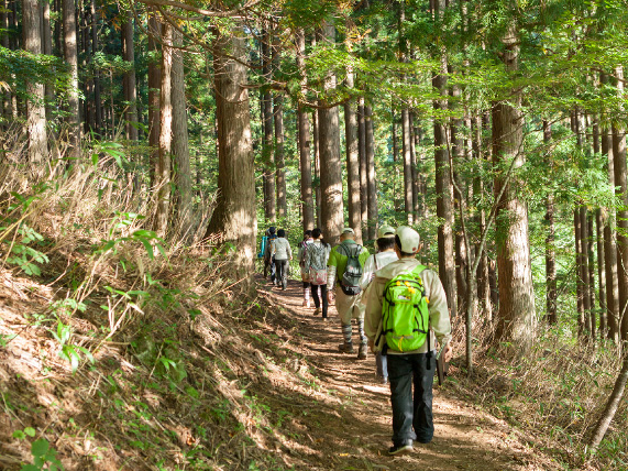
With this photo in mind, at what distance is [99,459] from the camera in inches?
112

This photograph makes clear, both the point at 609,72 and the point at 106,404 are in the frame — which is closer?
the point at 106,404

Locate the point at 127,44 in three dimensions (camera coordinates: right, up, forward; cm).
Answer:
(-722, 738, 2033)

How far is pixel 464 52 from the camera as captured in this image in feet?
32.0

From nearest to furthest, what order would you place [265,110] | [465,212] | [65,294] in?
[65,294], [465,212], [265,110]

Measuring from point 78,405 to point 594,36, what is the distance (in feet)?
27.8

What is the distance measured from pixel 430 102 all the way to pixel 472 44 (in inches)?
56.3

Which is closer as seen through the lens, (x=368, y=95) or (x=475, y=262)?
(x=475, y=262)

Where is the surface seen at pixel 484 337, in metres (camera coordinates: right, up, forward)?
(2.67, -1.59, 8.10)

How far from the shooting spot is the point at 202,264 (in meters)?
6.11

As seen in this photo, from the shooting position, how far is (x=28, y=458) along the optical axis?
2524 mm

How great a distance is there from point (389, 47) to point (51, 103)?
9435 mm

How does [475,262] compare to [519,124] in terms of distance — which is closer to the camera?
[475,262]

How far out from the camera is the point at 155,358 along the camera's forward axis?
4153 millimetres

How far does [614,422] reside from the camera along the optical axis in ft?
20.5

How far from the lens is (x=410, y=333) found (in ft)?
13.8

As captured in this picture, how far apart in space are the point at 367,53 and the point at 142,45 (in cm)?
1643

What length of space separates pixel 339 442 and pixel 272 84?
507cm

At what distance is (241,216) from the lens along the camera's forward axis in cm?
814

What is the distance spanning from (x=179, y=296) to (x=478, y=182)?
6827 millimetres

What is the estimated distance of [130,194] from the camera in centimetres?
564

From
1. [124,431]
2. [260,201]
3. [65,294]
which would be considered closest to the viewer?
[124,431]

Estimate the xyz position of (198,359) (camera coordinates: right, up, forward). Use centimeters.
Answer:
(-105, -113, 478)
